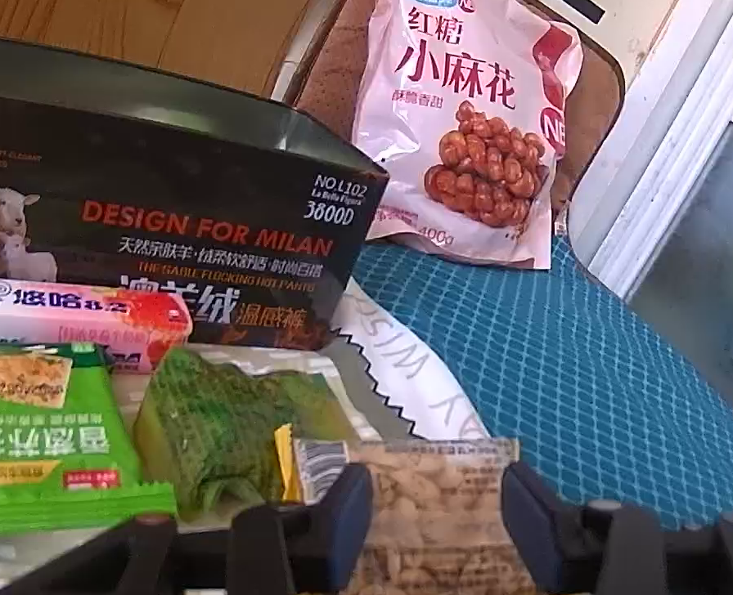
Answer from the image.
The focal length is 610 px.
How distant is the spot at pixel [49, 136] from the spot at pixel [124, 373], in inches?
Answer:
Around 3.3 in
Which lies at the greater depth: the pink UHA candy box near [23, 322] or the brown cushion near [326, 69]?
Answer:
The brown cushion
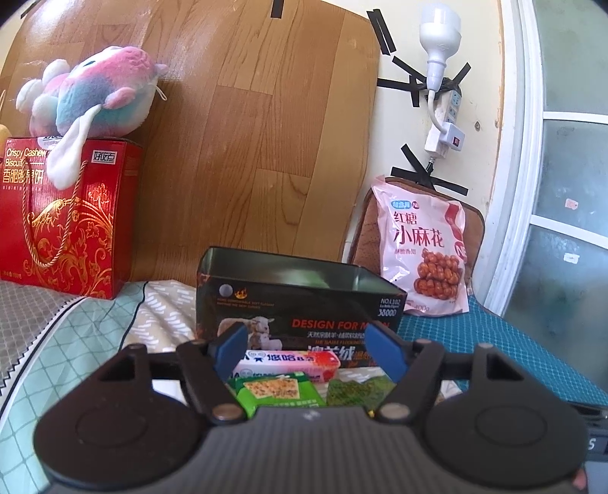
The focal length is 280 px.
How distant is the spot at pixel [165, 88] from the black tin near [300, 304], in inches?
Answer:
Around 14.8 in
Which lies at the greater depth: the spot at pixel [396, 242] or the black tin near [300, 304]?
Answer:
The spot at pixel [396, 242]
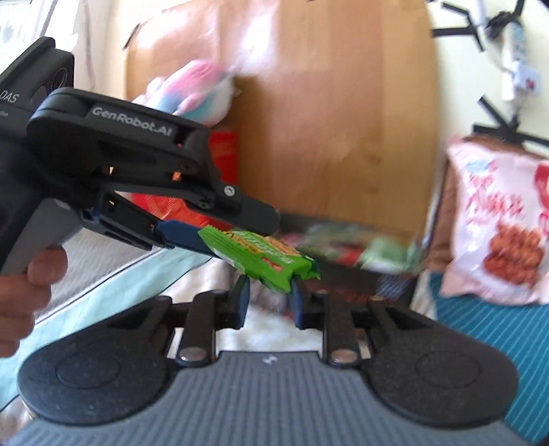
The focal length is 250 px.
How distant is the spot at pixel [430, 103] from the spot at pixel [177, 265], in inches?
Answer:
Around 18.0 in
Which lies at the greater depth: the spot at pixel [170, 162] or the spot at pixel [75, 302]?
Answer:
The spot at pixel [75, 302]
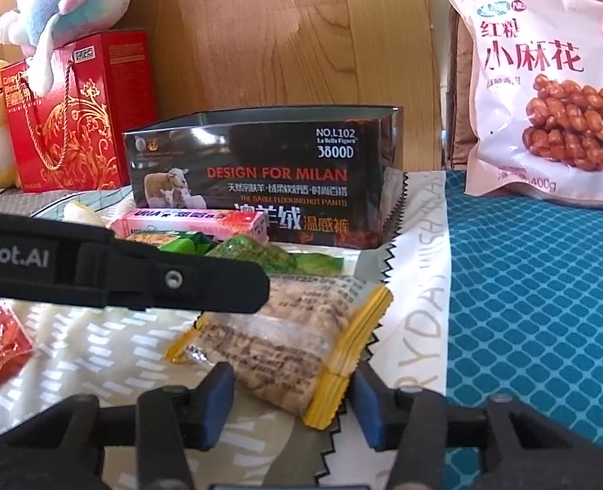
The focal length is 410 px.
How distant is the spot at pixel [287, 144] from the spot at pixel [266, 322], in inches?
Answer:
Around 5.6 in
